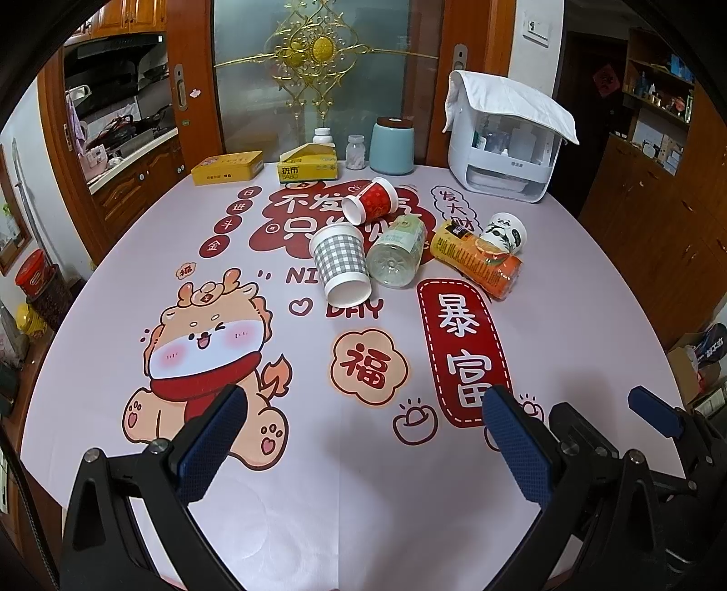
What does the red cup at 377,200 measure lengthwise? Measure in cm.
9.6 cm.
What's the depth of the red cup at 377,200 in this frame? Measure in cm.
43.5 cm.
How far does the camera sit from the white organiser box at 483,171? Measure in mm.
554 mm.
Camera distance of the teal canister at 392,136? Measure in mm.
552 mm.
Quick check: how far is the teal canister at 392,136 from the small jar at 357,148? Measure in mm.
97 mm.
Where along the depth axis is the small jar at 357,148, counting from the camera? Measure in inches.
23.9 in.
